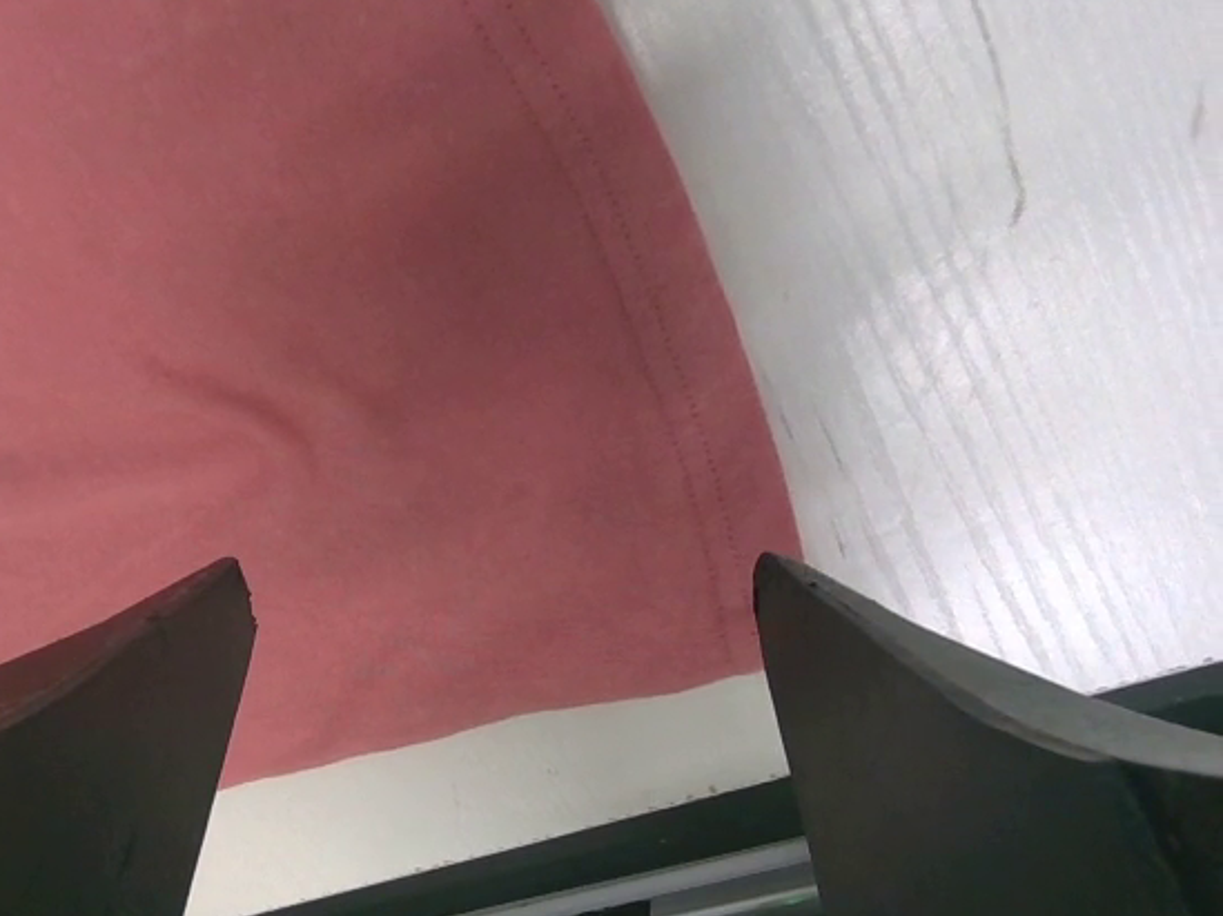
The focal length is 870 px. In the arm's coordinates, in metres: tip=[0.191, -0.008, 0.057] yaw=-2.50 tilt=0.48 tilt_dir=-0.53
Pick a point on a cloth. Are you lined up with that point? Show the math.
Cloth: pixel (270, 248)
Where the gripper would land: (544, 460)
Error right in the picture: about -0.059 m
Error up in the picture: about 0.046 m
Picture right, in the arm's axes = (cos(yaw), sin(yaw)) = (cos(-2.50), sin(-2.50)) = (-0.801, -0.598)
Picture up, in the arm's axes = (-sin(yaw), cos(yaw)) = (0.598, -0.801)
Move = error right * picture right + error up * picture up = -0.059 * (-0.801, -0.598) + 0.046 * (0.598, -0.801) = (0.075, -0.002) m
Target = tip + move = (0.191, -0.008) + (0.075, -0.002) = (0.266, -0.010) m
Distance to move = sqrt(0.075^2 + (-0.002)^2) = 0.075 m
Lined up (within 0.02 m)? 0.075 >= 0.02, so no
